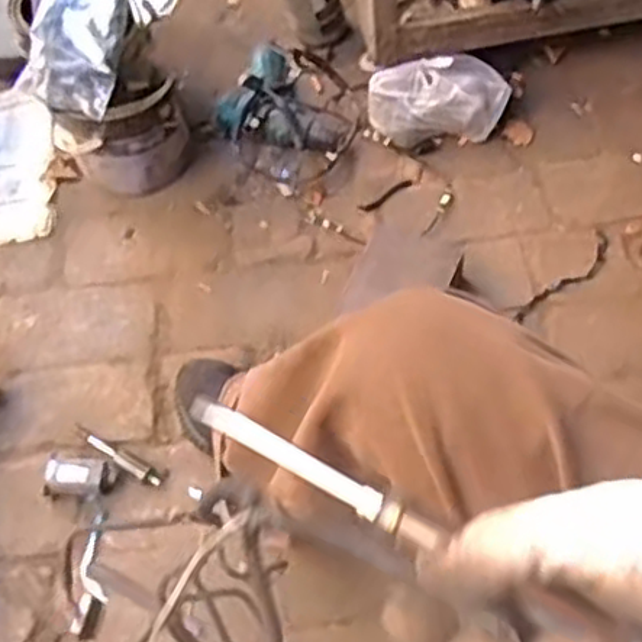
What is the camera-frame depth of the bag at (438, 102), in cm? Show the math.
Edges: (365, 105), (512, 93)
Physical size across the view ≈ 20.1 cm
Apparent size = √((512 − 365)² + (105 − 93)²) = 147 px
Focal length ≈ 890 px
Depth = focal length × physical size ÷ apparent size = 890 × 20.1 ÷ 147 = 121.7 cm
